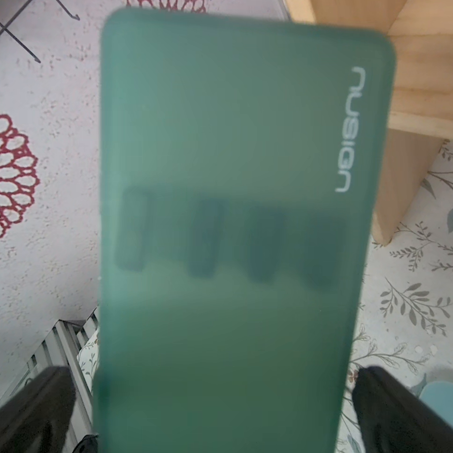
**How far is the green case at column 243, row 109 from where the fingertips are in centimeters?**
7.6 cm

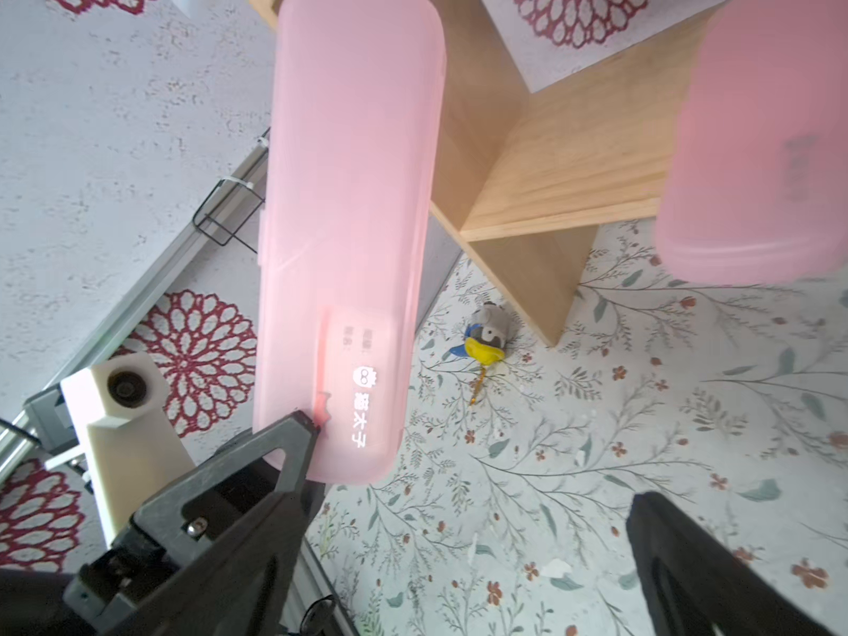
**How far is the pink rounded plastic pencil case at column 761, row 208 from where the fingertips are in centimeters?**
16.6 cm

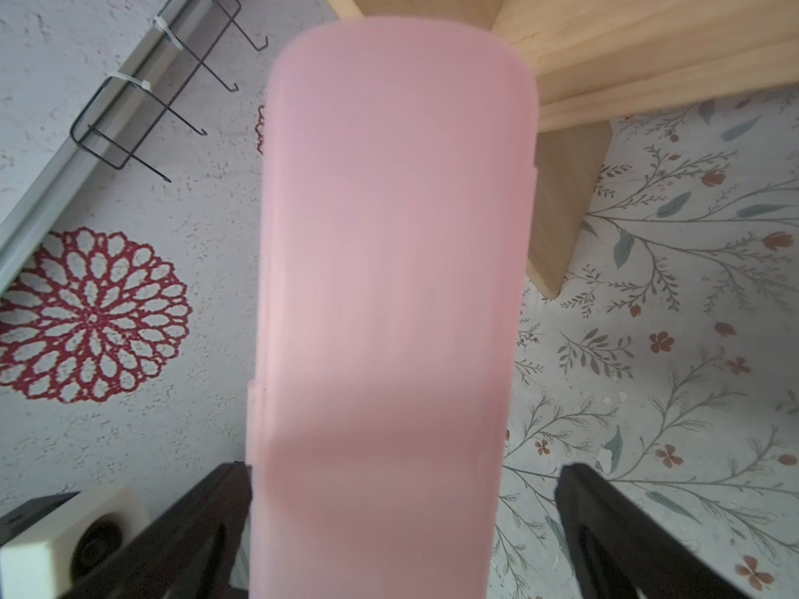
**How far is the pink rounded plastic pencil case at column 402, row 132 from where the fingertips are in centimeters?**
9.0 cm

